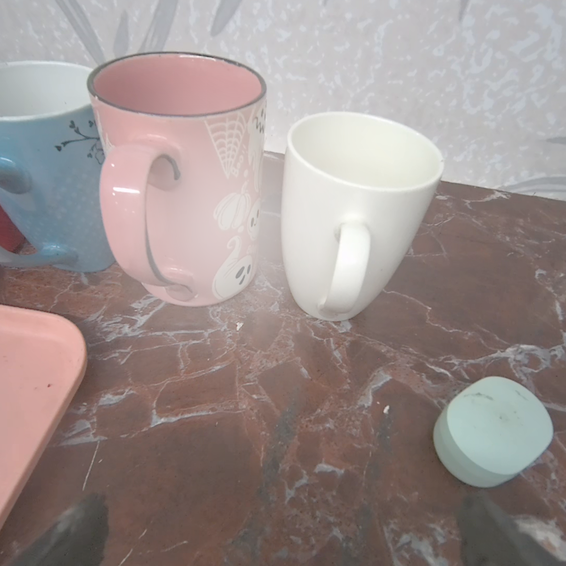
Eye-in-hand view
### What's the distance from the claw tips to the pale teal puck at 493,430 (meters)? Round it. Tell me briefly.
Looks like 0.13 m.

